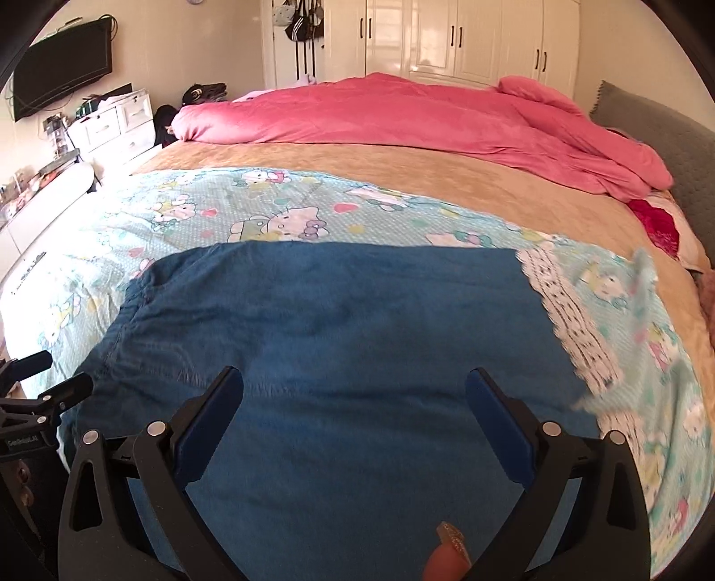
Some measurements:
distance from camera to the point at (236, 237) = 32 centimetres
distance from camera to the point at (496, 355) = 19 centimetres
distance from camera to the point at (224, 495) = 12 centimetres
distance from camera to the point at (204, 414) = 7 centimetres
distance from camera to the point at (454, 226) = 34 centimetres
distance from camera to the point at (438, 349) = 20 centimetres
